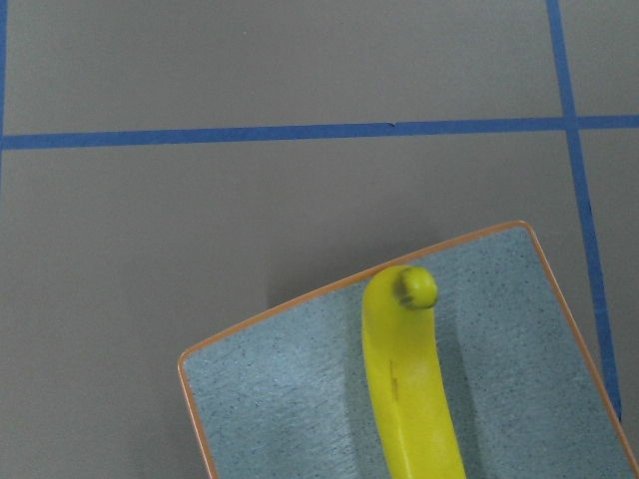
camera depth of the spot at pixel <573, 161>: 339 mm
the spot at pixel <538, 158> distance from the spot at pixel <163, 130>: 268 mm
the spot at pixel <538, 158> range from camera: 337 mm
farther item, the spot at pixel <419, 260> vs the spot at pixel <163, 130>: the spot at pixel <163, 130>
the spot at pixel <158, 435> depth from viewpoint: 293 mm
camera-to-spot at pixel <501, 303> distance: 265 mm
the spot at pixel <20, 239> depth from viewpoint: 303 mm
